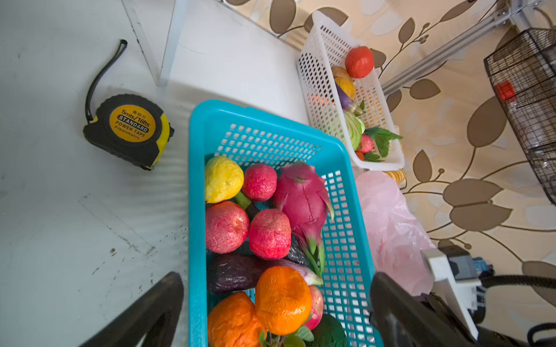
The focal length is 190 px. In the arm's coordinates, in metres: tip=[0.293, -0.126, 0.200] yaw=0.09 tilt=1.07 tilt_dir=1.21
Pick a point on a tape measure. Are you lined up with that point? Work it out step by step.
Tape measure: pixel (130, 129)
Spot straight below the gripper: (209, 280)
Error right in the picture ≈ -0.083 m
Error up in the picture ≈ 0.139 m
Picture right, in the arm's axes = (cos(yaw), sin(yaw)) = (cos(0.09), sin(0.09)) = (0.996, 0.090)
Picture up, in the arm's axes = (-sin(yaw), cos(yaw)) = (-0.090, 0.996)
Move = error right × picture right + error up × picture up = -0.083 × (0.996, 0.090) + 0.139 × (-0.090, 0.996) = (-0.095, 0.131) m
Target = tip + move = (0.293, -0.126) + (-0.095, 0.131) = (0.198, 0.005) m
Length of the move = √((-0.095)² + 0.131²) = 0.162 m
Lined up (within 0.02 m)? 0.162 ≥ 0.02, so no
